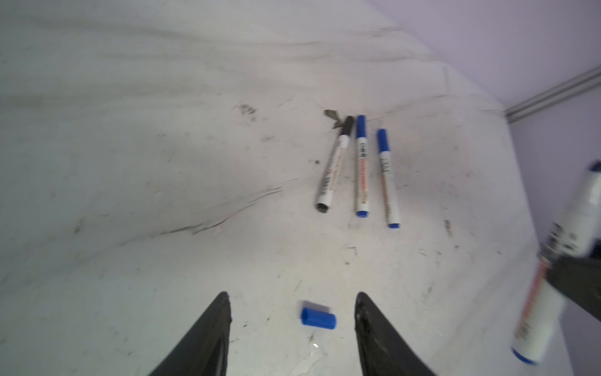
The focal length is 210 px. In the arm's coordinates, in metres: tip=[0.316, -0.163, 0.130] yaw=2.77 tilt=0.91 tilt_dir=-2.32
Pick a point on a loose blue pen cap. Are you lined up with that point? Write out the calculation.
Loose blue pen cap: at (318, 318)
Where the gripper would land if lowered straight down: (239, 289)
Error right in the image ≈ 0.076 m
Error up in the image ≈ -0.026 m
Image right, in the arm's axes = (cos(yaw), sin(yaw)) = (cos(2.77), sin(2.77)) = (-0.932, 0.363)
Image up, in the arm's axes = (-sin(yaw), cos(yaw)) = (-0.363, -0.932)
Move = error right * image right + error up * image up = 0.076 * (-0.932, 0.363) + (-0.026) * (-0.363, -0.932) = (-0.061, 0.052) m
New position = tip + move = (0.316, -0.163) + (-0.061, 0.052) = (0.255, -0.111) m
Length of the move = sqrt((-0.061)^2 + 0.052^2) = 0.080 m
Lined up (within 0.02 m)? 0.080 >= 0.02, so no
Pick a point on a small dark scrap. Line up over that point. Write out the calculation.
Small dark scrap: at (333, 115)
Where the gripper would land if lowered straight down: (239, 289)
Error right in the image ≈ 0.111 m
Error up in the image ≈ 0.202 m
Image right, in the arm's axes = (cos(yaw), sin(yaw)) = (cos(2.77), sin(2.77)) = (-0.932, 0.363)
Image up, in the arm's axes = (-sin(yaw), cos(yaw)) = (-0.363, -0.932)
Move = error right * image right + error up * image up = 0.111 * (-0.932, 0.363) + 0.202 * (-0.363, -0.932) = (-0.177, -0.148) m
New position = tip + move = (0.316, -0.163) + (-0.177, -0.148) = (0.139, -0.311) m
Length of the move = sqrt((-0.177)^2 + (-0.148)^2) = 0.231 m
Lined up to begin with (within 0.02 m)? 0.231 >= 0.02, so no
